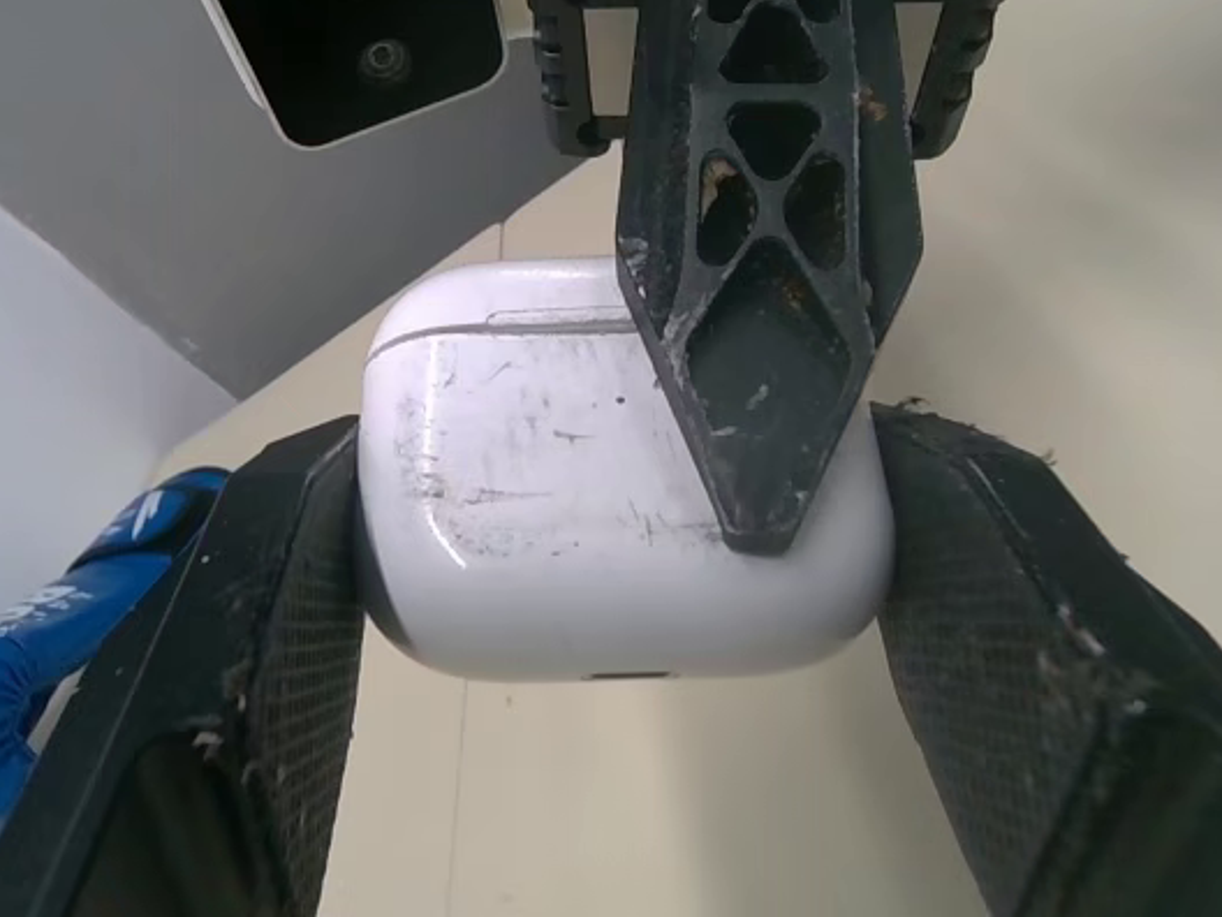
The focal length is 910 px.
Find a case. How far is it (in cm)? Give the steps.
Location: (517, 489)
Edge pixels: (618, 287), (630, 673)
Apparent size = √((630 − 618)² + (673 − 287)²) = 386 px
Physical size ≈ 3.7 cm
Distance from the camera = focal length × physical size ÷ apparent size = 910 × 3.7 ÷ 386 = 8.7 cm
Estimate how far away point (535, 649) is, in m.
0.081
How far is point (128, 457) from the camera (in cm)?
77.4
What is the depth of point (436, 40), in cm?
14.5
